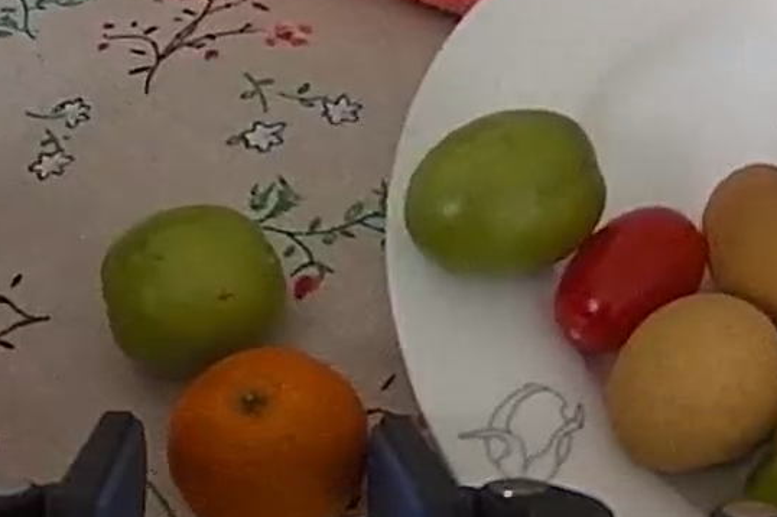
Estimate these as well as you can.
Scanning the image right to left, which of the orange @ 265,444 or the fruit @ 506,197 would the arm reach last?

the orange

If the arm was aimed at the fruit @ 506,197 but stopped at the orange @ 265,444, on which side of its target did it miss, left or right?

left

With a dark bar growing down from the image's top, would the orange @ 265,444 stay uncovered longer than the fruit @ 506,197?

yes

